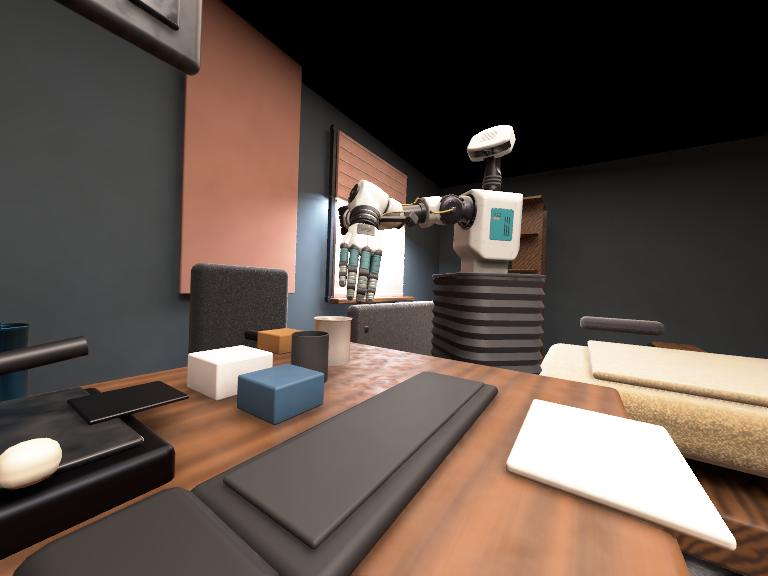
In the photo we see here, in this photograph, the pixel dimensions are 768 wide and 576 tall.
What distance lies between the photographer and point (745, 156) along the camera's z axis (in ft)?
11.224

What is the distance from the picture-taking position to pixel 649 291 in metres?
3.867

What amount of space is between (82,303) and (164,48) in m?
1.745

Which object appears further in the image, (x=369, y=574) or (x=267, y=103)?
(x=267, y=103)

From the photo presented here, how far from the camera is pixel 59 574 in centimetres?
15.0

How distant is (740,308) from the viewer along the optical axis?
11.241ft

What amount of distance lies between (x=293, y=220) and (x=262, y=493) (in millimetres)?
2551

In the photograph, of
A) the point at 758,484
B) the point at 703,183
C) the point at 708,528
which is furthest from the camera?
the point at 703,183

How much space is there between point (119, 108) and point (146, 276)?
0.954m

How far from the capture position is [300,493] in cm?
22.9

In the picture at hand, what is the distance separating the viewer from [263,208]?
2.321 metres

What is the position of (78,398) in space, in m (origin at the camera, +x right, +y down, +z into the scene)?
(-0.351, 0.127, 0.339)

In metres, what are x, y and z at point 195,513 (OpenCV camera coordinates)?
(-0.123, 0.147, 0.192)

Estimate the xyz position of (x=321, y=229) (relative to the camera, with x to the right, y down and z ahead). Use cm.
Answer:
(-63.3, -59.3, 298.8)

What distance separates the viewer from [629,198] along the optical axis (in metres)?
3.993

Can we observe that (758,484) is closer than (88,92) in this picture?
Yes

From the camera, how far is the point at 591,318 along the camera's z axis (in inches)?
108.83

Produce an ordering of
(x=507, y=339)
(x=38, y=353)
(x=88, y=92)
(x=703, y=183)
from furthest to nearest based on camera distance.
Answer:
1. (x=703, y=183)
2. (x=88, y=92)
3. (x=507, y=339)
4. (x=38, y=353)

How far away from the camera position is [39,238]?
4.711 feet

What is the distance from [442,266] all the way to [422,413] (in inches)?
205.40

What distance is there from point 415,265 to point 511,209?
12.107 ft

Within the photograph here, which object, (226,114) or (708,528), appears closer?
(708,528)

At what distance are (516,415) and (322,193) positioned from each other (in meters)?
2.907
